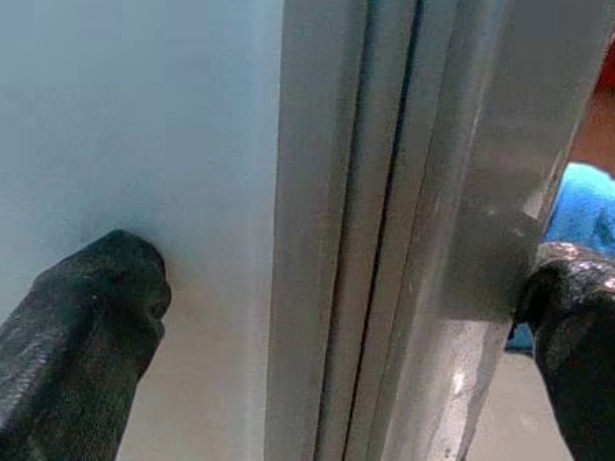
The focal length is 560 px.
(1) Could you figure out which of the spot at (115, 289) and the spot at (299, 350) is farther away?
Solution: spot at (299, 350)
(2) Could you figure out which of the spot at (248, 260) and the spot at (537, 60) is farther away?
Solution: spot at (248, 260)
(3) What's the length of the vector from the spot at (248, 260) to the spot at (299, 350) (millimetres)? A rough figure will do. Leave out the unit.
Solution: 22
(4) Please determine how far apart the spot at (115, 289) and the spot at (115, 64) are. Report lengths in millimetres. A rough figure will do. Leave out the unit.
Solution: 34
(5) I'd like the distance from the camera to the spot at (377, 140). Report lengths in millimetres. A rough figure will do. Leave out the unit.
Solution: 82
